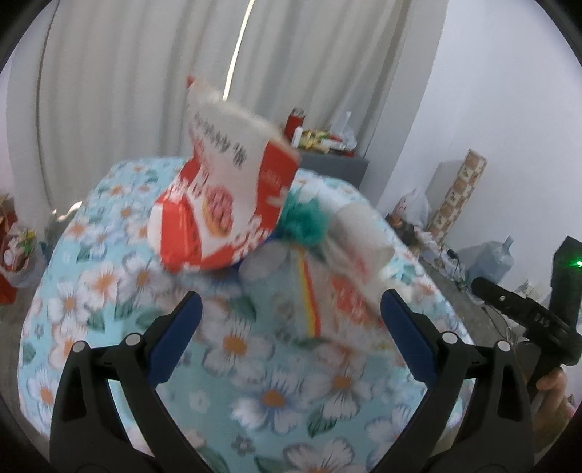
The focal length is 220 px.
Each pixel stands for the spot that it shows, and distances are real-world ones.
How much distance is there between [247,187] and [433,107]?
1.49 m

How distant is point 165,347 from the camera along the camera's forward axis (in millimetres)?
66

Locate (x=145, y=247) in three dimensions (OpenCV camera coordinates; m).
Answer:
(-0.180, 0.019, 0.232)

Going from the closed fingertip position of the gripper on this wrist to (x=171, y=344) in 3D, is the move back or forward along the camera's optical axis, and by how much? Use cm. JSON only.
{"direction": "back", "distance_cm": 6.0}

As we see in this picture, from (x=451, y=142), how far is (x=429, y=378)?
1928 mm

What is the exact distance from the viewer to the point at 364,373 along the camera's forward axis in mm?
179

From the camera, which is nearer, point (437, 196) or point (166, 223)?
point (166, 223)

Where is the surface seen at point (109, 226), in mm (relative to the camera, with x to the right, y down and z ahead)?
(-255, -8, 235)

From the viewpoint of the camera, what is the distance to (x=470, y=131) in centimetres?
116.5

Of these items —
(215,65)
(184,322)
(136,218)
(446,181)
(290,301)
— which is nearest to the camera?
(184,322)

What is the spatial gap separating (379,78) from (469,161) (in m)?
0.85

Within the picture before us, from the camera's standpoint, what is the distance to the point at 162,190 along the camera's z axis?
0.34 metres

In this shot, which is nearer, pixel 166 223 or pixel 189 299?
pixel 189 299

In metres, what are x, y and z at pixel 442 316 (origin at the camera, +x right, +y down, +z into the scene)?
(0.235, 0.131, 0.275)

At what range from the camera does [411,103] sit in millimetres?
1060

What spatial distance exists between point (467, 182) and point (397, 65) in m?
0.92

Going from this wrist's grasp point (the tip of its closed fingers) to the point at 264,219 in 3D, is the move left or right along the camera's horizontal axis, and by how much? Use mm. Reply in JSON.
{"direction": "left", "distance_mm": 23}

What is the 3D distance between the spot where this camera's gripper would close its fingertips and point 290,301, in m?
0.11

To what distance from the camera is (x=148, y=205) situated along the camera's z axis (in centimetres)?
29.7

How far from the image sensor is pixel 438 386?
0.04 metres

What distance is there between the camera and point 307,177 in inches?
21.16

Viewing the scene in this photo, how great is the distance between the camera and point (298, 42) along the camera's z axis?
867 mm

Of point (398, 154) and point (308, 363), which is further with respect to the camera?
point (398, 154)

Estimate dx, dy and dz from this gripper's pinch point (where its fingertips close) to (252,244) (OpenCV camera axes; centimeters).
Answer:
(-3.6, -2.3, 7.1)

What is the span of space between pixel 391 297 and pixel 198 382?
15.7cm

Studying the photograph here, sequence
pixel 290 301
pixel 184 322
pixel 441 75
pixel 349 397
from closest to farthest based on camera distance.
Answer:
pixel 184 322 → pixel 349 397 → pixel 290 301 → pixel 441 75

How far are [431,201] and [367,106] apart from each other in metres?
0.92
